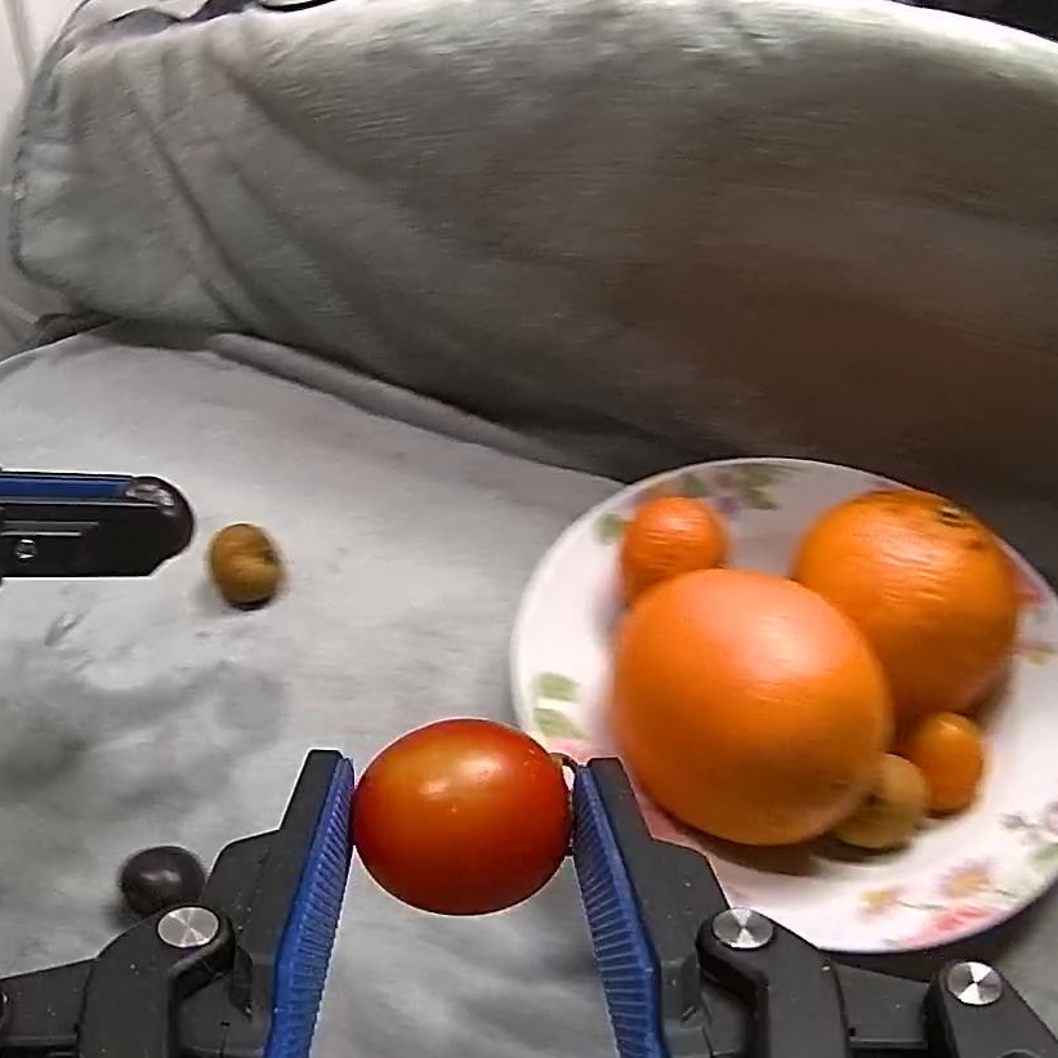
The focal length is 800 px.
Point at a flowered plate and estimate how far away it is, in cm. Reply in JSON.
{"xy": [981, 865], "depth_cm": 15.6}
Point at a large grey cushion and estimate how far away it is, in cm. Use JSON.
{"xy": [638, 213], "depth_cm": 23.1}
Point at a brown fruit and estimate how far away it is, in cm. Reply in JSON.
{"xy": [244, 562], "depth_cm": 27.1}
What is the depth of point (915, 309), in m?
0.201
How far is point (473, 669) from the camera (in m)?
0.249
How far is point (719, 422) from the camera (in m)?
0.270
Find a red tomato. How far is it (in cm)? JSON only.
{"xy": [459, 818], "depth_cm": 10.4}
